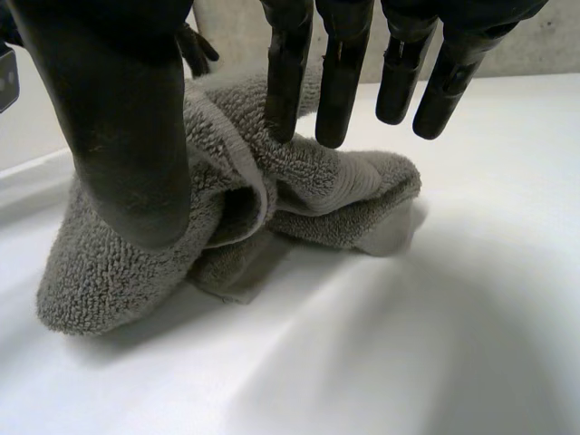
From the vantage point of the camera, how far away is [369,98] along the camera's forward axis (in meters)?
0.640

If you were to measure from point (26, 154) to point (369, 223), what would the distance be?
0.712 meters

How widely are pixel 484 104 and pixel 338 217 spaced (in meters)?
0.382

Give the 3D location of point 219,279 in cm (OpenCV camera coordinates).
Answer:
(-4.9, 4.7, 25.8)

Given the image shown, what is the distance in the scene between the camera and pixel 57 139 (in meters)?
0.718

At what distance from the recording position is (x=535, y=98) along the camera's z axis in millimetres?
494

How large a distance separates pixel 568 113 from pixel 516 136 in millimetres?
97

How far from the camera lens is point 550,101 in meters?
0.468

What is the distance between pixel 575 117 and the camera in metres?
0.410

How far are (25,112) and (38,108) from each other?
0.079 feet

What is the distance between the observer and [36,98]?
67.3cm

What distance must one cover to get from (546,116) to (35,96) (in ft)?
2.730

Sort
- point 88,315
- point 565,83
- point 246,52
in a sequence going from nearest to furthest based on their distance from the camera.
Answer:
point 88,315, point 565,83, point 246,52

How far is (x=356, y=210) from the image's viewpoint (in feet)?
0.821

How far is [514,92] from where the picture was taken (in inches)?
20.97

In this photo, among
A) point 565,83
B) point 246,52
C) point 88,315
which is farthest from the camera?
point 246,52

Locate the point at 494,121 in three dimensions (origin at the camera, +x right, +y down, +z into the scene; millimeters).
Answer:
(256, -114, 436)

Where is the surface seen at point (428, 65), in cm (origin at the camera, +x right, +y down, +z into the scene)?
(27.4, -28.9, 68.8)

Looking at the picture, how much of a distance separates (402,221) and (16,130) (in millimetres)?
725

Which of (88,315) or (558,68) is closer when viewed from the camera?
(88,315)

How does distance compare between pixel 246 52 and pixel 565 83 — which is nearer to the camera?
pixel 565 83

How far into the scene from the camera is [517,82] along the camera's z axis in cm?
58.2
